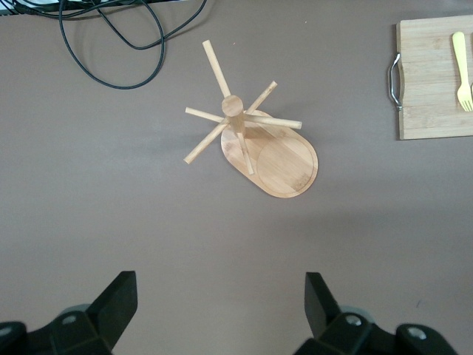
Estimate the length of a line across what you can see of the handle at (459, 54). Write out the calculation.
Actual size: about 10.0 cm
Edges: (457, 32), (462, 82)
Size in pixels = sqrt((462 - 457)^2 + (82 - 32)^2) = 50 px
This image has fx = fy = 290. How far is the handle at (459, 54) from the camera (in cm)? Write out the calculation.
Depth = focal length * actual size / size in pixels = 290 * 10.0 / 50 = 58.0 cm
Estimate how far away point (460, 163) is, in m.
0.602
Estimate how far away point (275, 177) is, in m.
0.605
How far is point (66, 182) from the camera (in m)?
0.628
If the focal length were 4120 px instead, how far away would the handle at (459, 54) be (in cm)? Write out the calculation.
Depth = focal length * actual size / size in pixels = 4120 * 10.0 / 50 = 824.0 cm
